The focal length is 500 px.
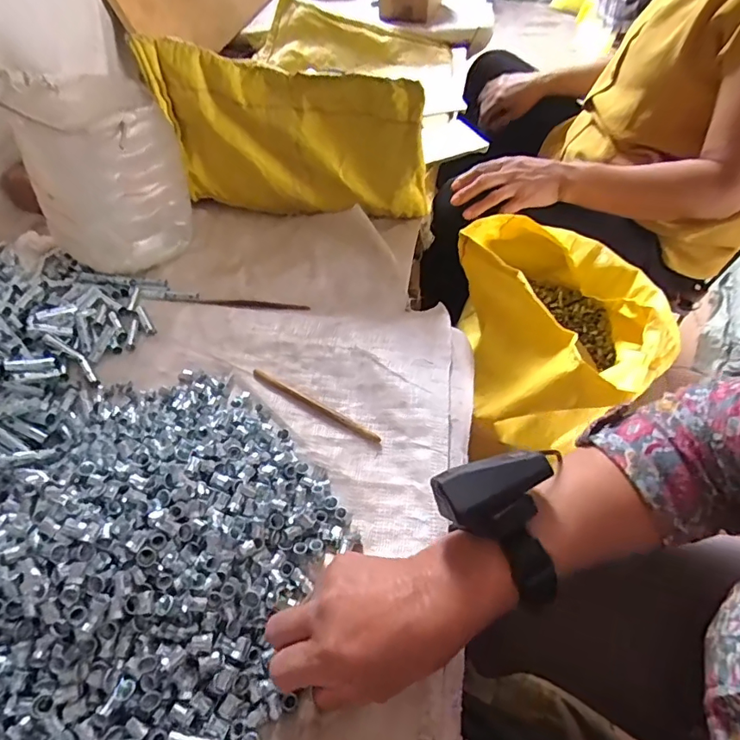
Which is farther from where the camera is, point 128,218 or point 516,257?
point 516,257

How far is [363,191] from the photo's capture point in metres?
0.605

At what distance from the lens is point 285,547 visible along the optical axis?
1.187ft

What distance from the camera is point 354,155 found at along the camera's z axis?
1.855ft

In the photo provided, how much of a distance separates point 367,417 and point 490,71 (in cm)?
93.0

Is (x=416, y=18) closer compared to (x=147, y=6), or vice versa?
(x=147, y=6)

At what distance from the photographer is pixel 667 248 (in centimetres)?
77.6

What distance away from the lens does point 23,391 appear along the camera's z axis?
43.1cm

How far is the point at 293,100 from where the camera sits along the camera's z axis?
53.8 cm

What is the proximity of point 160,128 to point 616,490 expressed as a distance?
54.8 cm

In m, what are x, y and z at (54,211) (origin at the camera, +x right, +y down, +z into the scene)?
(-0.341, -0.171, 0.534)

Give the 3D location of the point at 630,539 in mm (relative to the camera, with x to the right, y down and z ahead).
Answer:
(164, 107, 317)

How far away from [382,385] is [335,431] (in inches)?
2.54

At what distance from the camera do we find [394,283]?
23.00 inches

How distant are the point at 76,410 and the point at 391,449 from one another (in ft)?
0.967

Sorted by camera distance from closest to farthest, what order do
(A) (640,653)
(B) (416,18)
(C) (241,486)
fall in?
(C) (241,486) → (A) (640,653) → (B) (416,18)

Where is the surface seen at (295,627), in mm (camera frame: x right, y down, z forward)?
(-43, 148, 286)

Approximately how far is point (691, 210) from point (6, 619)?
85.7 cm

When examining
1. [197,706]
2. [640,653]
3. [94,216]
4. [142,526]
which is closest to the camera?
[197,706]

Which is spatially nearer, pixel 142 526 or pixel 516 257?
pixel 142 526

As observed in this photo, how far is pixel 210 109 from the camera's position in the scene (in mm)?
556

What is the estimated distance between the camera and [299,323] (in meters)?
0.524

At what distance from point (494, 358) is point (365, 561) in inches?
13.45
